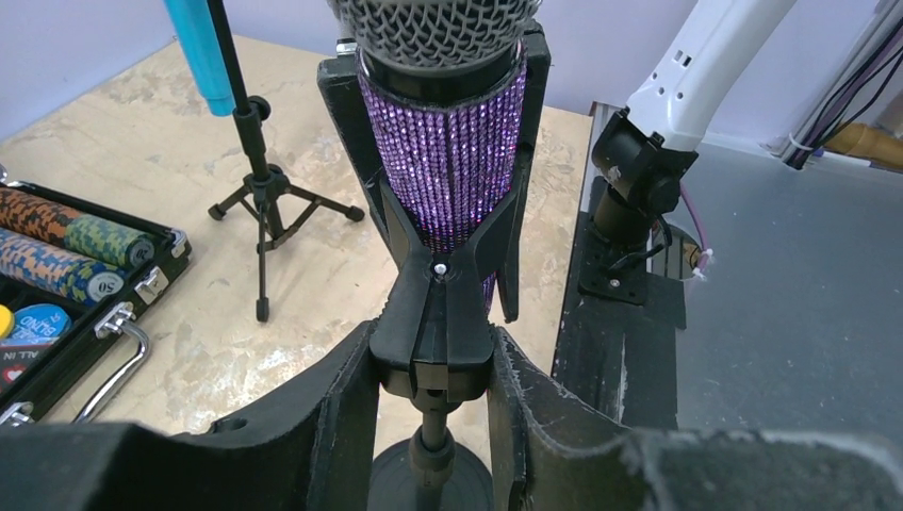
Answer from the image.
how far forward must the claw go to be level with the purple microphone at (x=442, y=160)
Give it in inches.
About 2.0 in.

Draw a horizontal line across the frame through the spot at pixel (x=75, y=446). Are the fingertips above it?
Yes.

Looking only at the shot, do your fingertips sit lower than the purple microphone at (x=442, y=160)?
Yes.

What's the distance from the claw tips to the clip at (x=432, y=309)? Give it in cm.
About 2.0 cm.

